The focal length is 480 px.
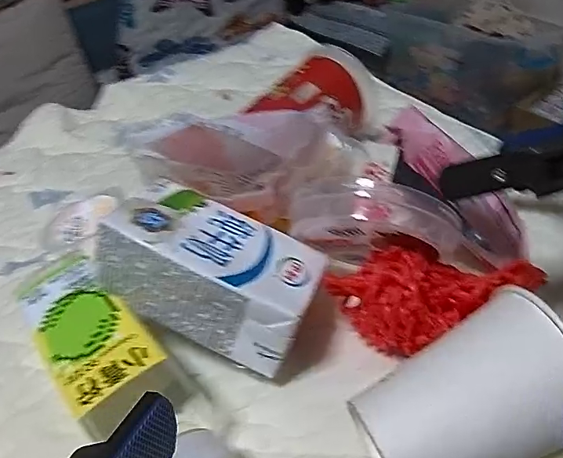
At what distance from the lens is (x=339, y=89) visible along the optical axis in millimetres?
383

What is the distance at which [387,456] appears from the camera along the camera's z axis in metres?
0.149

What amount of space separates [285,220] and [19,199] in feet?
1.006

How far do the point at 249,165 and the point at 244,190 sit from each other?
0.63 inches

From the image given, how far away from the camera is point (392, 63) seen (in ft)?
4.197

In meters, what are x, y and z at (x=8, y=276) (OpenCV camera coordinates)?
(-0.219, 0.033, 0.338)

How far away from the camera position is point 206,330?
226 millimetres

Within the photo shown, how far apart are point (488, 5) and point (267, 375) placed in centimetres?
116.1

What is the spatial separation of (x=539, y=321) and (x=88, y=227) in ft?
0.953

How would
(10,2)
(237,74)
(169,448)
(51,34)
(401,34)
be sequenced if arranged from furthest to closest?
(10,2)
(51,34)
(401,34)
(237,74)
(169,448)

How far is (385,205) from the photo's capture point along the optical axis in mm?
233

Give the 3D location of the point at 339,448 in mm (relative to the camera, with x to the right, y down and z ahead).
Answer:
(24, 100, 203)

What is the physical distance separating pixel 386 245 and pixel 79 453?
0.588ft

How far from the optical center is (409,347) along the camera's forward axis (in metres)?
0.216

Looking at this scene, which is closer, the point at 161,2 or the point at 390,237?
the point at 390,237

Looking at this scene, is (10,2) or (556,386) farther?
(10,2)

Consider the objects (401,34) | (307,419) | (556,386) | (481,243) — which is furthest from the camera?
(401,34)

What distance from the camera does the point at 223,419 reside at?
223 mm

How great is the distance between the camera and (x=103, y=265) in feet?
0.760

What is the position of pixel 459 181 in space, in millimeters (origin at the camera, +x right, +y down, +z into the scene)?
(83, -23, 216)

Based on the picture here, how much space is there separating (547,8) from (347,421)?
1260 millimetres

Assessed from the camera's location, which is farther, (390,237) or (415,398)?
(390,237)

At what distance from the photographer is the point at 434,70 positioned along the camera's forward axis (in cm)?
114.1
